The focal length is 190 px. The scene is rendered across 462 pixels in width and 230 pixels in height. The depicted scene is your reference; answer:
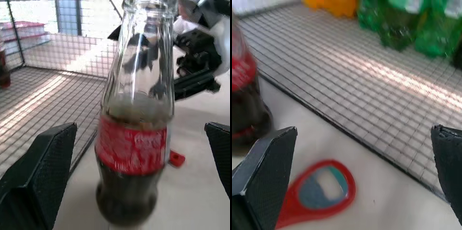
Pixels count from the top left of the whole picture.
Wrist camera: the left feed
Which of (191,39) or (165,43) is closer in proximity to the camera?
(165,43)

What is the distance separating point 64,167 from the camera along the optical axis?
8.3 centimetres

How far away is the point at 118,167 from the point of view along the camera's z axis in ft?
0.411

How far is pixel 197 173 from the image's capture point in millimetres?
211

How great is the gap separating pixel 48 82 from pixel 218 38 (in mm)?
335

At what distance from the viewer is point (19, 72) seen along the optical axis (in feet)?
1.499

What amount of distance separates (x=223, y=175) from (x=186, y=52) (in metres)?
0.179

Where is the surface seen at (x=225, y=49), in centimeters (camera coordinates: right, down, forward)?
(11.8, -7.1, 19.8)

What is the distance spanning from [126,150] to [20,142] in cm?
18.8

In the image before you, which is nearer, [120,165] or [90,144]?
[120,165]

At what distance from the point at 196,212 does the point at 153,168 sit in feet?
0.284

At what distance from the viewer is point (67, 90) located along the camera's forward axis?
1.262 ft

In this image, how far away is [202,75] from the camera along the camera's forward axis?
0.200 m

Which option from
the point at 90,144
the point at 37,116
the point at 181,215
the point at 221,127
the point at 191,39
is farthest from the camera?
the point at 37,116

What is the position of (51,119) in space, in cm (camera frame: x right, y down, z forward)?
(-9.7, 0.7, 29.8)

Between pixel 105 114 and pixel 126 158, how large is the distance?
0.103 ft

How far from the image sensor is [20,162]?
0.217 feet

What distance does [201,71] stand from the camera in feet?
0.667

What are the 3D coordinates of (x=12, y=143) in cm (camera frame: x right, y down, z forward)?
(-13.3, 3.7, 25.2)

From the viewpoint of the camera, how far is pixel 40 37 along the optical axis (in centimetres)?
63.5

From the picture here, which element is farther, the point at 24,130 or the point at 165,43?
the point at 24,130

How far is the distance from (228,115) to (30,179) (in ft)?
1.088

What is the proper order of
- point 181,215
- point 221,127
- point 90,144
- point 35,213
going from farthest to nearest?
point 90,144, point 181,215, point 221,127, point 35,213
